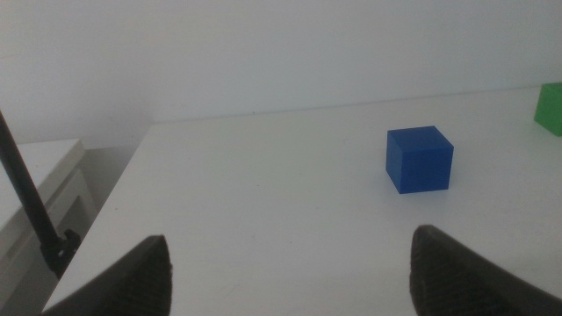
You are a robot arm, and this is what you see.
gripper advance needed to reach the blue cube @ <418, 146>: 259 mm.
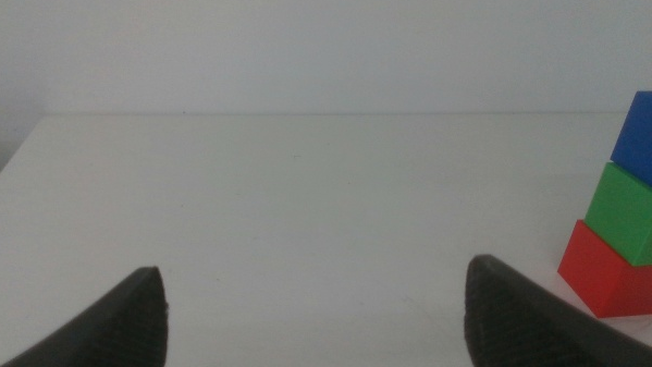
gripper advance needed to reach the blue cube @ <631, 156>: 181 mm.
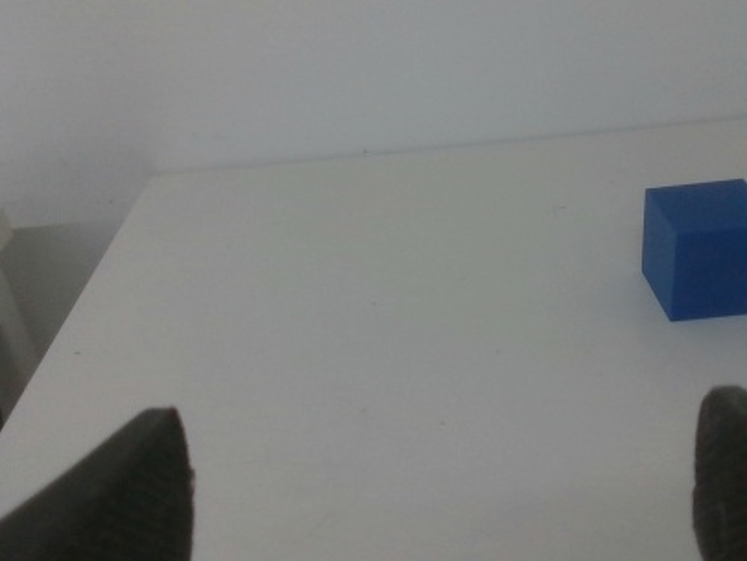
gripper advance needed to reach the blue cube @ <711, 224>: 257 mm.
